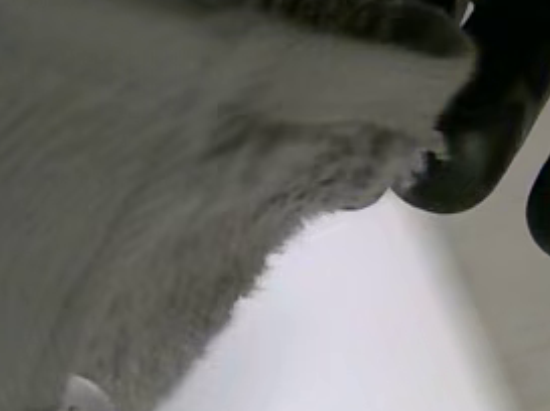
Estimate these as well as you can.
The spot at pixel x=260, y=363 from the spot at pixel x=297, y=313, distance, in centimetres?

4.9 cm

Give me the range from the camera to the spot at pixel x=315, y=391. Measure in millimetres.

457 mm

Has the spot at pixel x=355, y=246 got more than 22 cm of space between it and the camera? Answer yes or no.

yes

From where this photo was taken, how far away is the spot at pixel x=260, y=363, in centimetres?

43.7 cm

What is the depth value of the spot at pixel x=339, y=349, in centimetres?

49.0 cm

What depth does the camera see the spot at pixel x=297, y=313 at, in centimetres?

47.5 cm

